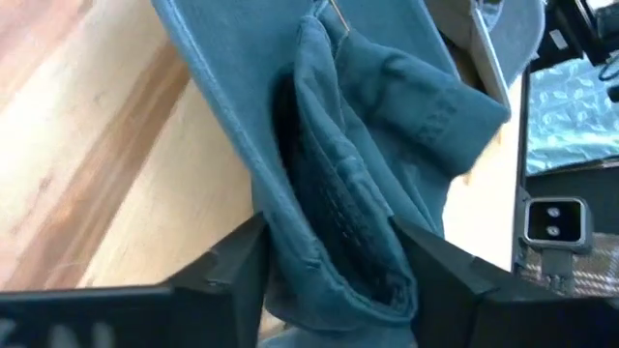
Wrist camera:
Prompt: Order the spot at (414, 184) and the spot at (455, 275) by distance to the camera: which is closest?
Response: spot at (455, 275)

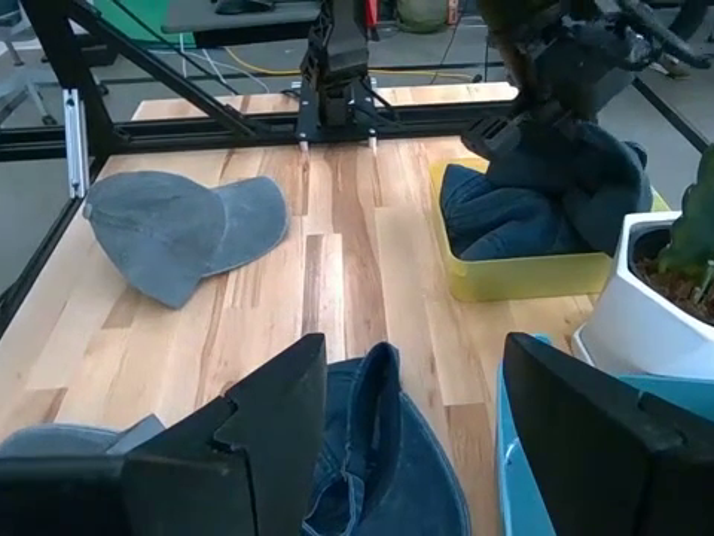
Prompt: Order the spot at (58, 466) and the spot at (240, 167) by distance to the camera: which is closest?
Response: spot at (58, 466)

